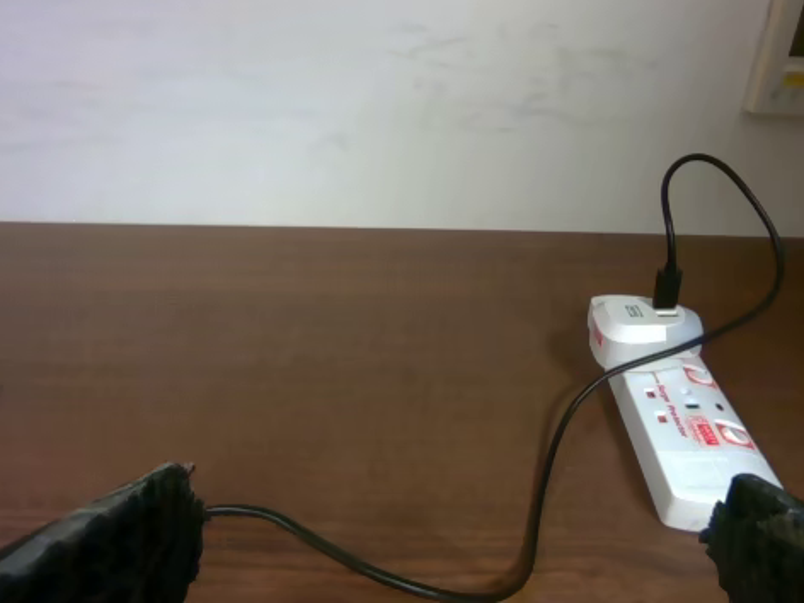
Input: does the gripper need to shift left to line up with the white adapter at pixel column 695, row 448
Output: no
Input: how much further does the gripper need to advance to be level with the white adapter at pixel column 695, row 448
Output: 6.7 inches
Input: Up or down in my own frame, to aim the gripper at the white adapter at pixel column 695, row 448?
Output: down
